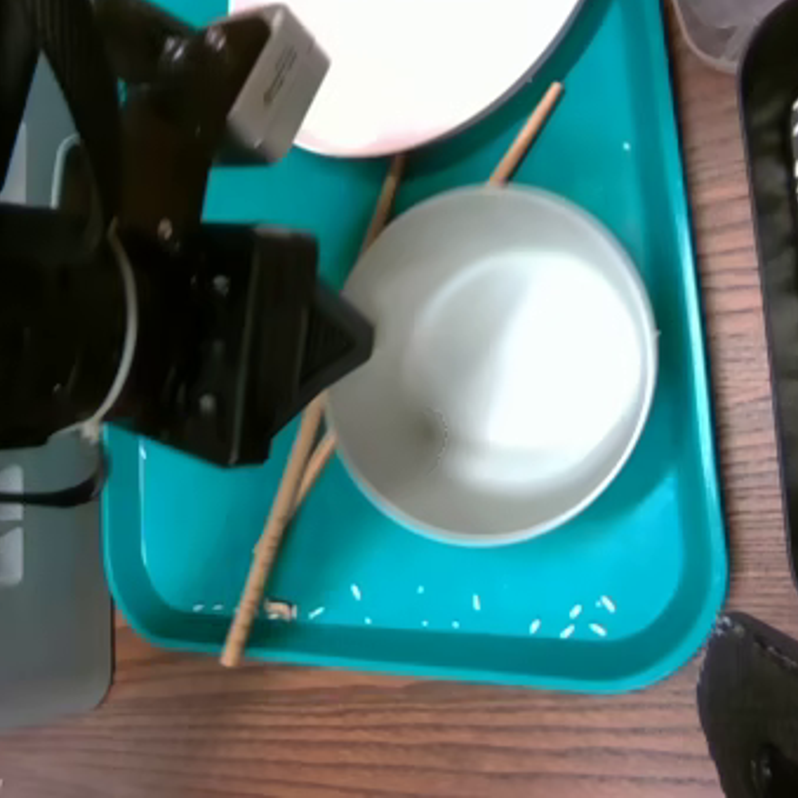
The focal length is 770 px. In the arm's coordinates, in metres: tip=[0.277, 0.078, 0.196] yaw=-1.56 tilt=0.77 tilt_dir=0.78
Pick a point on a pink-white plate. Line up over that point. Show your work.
Pink-white plate: at (436, 22)
Going straight down, the gripper lands at: (662, 523)
Error right in the image ≈ -0.084 m
Error up in the image ≈ 0.206 m
Image right, in the arm's axes = (cos(yaw), sin(yaw)) = (cos(-1.56), sin(-1.56)) = (0.011, -1.000)
Image up, in the arm's axes = (-sin(yaw), cos(yaw)) = (1.000, 0.011)
Move = error right × image right + error up × image up = -0.084 × (0.011, -1.000) + 0.206 × (1.000, 0.011) = (0.205, 0.086) m
Target = tip + move = (0.277, 0.078) + (0.205, 0.086) = (0.482, 0.164) m
Length of the move = √(0.205² + 0.086²) = 0.222 m
Lined up before moving (within 0.02 m)? 0.222 ≥ 0.02, so no
